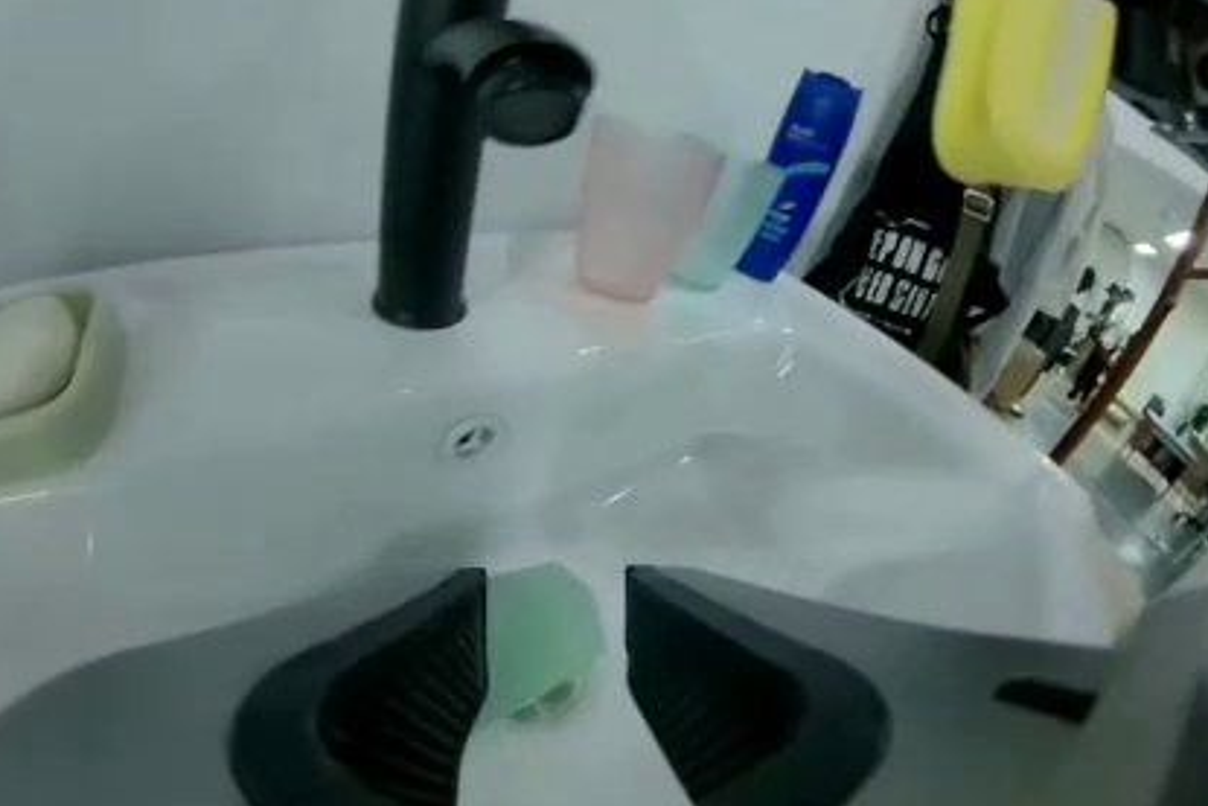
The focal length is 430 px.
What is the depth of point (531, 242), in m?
0.297
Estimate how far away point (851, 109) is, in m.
0.278
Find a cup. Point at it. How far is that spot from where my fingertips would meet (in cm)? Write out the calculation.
Where the fingertips would meet: pixel (577, 545), depth ≈ 11.0 cm
Cup: pixel (650, 184), depth ≈ 22.5 cm
Forward = object depth - fingertip depth = 22.5 - 11.0 = 11.5 cm
Right of the fingertips ≈ 4.8 cm
Down from the fingertips ≈ -14.0 cm
Distance = √(forward² + right² + down²) = √(11.5² + 4.8² + (-14.0)²) = 18.7 cm
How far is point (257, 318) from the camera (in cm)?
17.8
